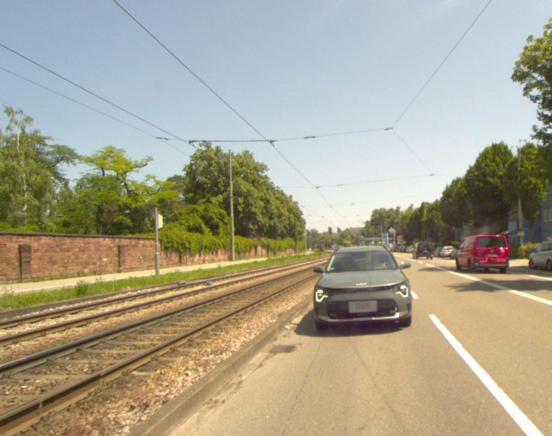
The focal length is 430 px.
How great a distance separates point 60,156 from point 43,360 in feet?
257

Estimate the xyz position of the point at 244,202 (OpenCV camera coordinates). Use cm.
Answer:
(-345, -189, 6222)

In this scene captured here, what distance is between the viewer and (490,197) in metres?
46.5

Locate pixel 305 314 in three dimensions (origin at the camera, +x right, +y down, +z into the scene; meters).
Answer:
(0.87, 2.51, 11.18)

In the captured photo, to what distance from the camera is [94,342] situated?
29.1 ft

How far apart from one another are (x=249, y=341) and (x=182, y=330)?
7.43 ft

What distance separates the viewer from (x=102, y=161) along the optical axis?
5637 centimetres

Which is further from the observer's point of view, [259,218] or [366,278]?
[259,218]

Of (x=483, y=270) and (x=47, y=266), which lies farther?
(x=47, y=266)

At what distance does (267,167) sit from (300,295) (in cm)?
6339

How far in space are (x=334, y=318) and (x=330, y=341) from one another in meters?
0.55

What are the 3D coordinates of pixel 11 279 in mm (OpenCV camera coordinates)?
(-10088, 2588, 19873)

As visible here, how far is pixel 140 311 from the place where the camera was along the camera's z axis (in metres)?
12.5

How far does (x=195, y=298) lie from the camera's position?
1580 cm

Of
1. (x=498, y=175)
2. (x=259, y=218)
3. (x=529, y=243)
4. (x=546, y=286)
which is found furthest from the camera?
(x=259, y=218)

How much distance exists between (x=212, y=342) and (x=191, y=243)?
1087 inches

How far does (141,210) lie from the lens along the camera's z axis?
59.3m

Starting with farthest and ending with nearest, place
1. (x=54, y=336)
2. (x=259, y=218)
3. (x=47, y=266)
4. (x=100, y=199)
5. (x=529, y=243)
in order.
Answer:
(x=259, y=218) > (x=100, y=199) > (x=529, y=243) > (x=47, y=266) > (x=54, y=336)

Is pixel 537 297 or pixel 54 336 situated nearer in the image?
pixel 54 336

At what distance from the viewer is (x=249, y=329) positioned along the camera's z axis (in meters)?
9.19

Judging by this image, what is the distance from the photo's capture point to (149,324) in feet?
32.4

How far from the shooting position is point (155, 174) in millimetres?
55800

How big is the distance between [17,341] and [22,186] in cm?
3724
